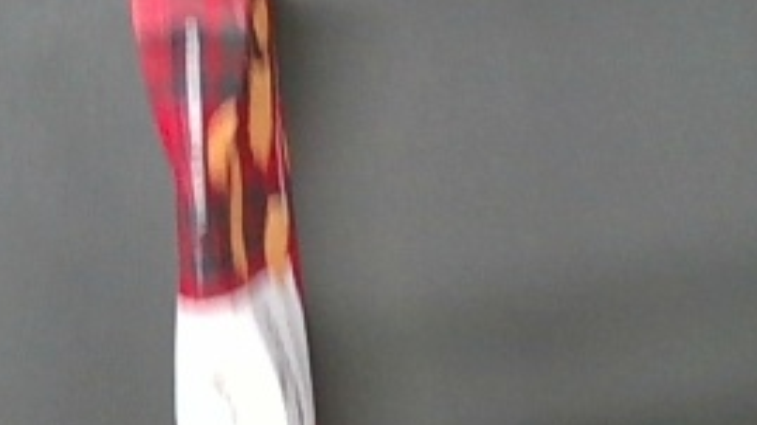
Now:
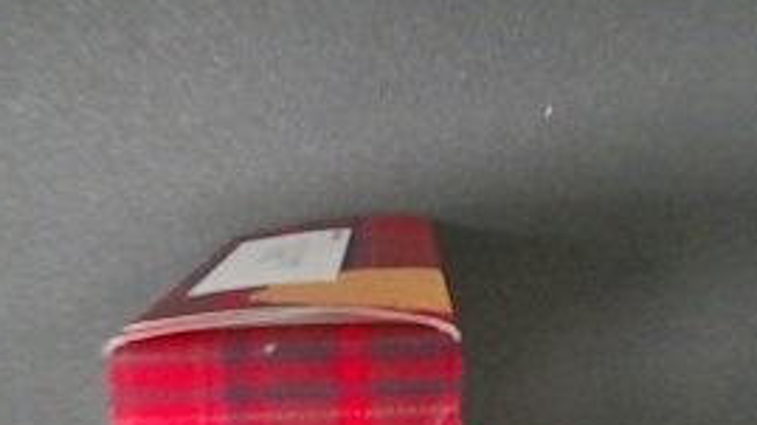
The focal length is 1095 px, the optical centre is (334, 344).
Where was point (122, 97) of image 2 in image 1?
out of view
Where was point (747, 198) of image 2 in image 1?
out of view
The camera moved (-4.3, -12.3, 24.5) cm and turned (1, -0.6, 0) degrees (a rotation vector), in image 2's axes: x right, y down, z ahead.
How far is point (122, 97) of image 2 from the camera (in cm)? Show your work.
Same point in image 1: out of view, so can't triangulate
Depth by eye ≈ 22.2 cm
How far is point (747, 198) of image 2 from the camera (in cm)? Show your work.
Same point in image 1: out of view, so can't triangulate
Depth by eye ≈ 22.4 cm
